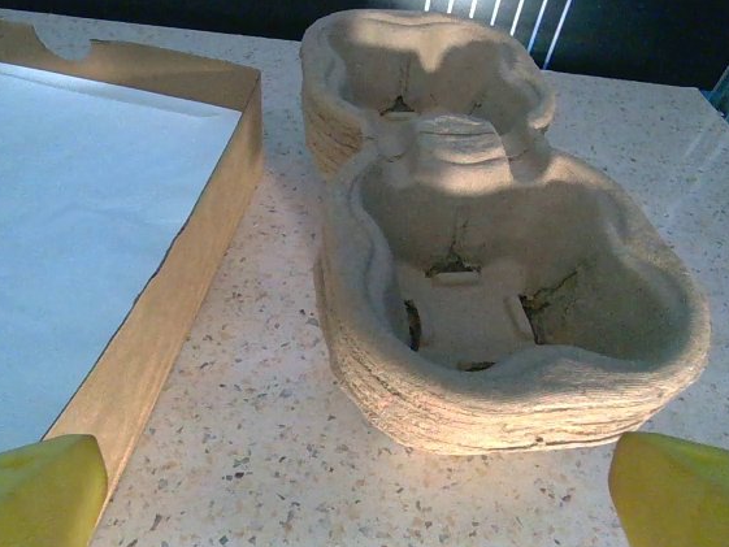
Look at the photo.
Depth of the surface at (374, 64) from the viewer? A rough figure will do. 25 centimeters
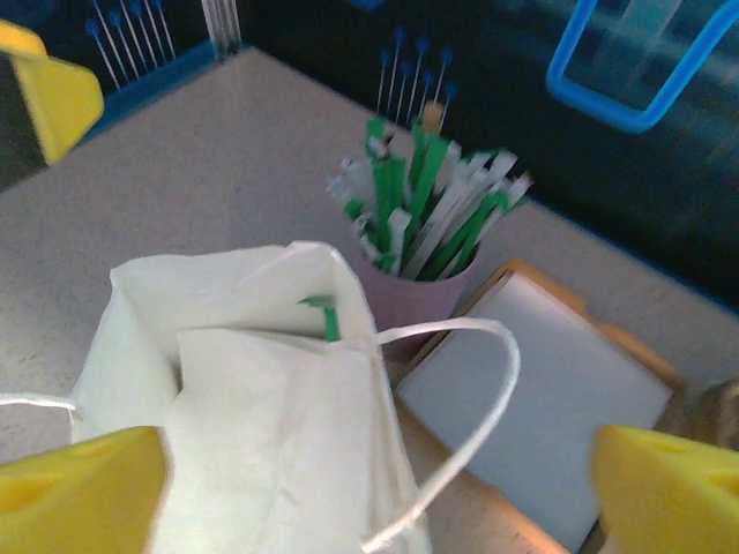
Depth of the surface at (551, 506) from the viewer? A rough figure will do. 39 centimeters
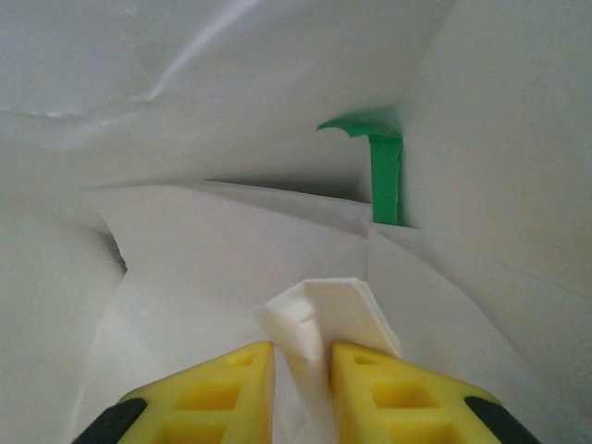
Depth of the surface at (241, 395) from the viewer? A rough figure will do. 7 centimeters
